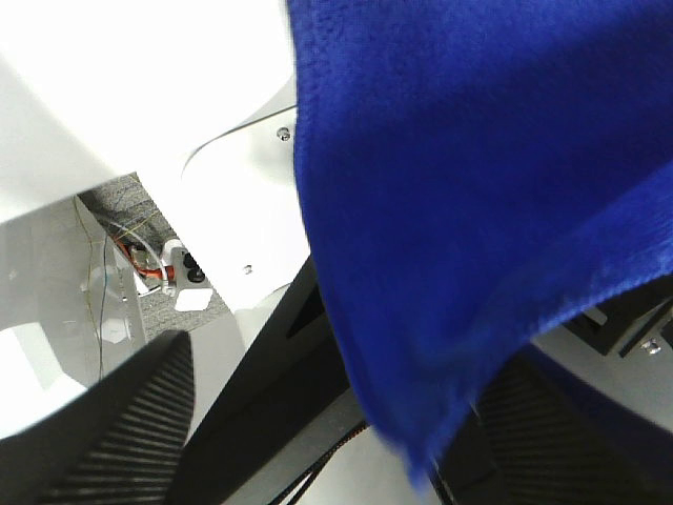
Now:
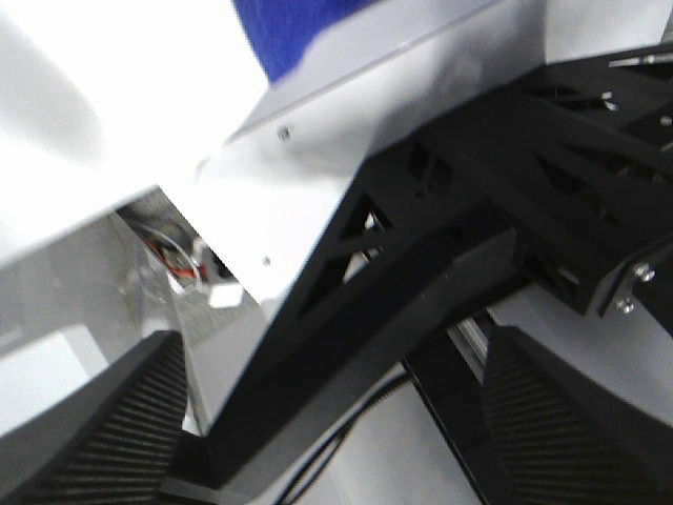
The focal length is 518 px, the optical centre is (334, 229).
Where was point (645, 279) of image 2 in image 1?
out of view
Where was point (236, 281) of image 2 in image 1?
[206, 286]
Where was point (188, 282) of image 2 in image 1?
[155, 283]
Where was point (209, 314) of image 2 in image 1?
[173, 317]
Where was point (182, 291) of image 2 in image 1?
[147, 293]
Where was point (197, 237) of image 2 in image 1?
[171, 237]
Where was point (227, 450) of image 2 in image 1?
[198, 489]
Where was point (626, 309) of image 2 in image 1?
[651, 351]
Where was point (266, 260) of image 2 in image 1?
[248, 267]
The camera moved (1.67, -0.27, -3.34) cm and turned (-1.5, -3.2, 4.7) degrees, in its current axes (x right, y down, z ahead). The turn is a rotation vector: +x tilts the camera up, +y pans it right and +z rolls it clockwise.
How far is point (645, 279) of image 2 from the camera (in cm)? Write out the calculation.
Match in image 1: out of view, so can't triangulate
Depth ≈ 25.6 cm
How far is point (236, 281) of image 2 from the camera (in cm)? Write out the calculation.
Match in image 1: (206, 286)
Lens distortion: small
Corrected for the turn = (206, 286) rotated by (1.5, 3.2, -4.7) degrees = (241, 281)
Shift in x = 241 − 236 = 5 px, too small to triangulate
Depth ≈ 130.2 cm
